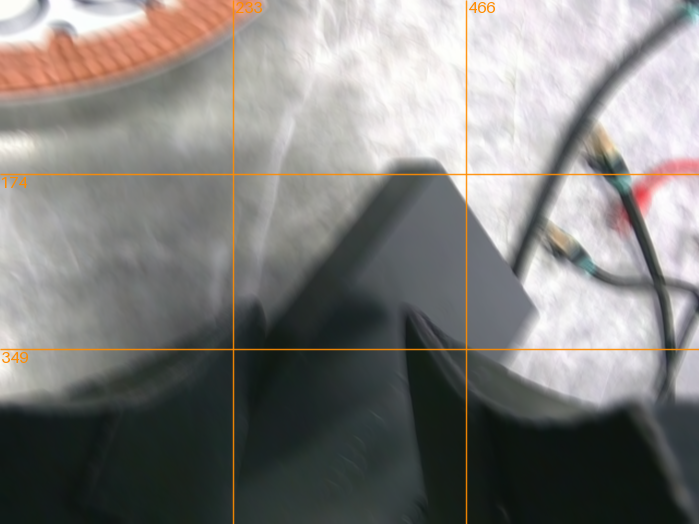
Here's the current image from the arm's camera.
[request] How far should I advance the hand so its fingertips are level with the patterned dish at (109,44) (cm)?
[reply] 1.0
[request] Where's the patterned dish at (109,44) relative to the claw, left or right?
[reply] left
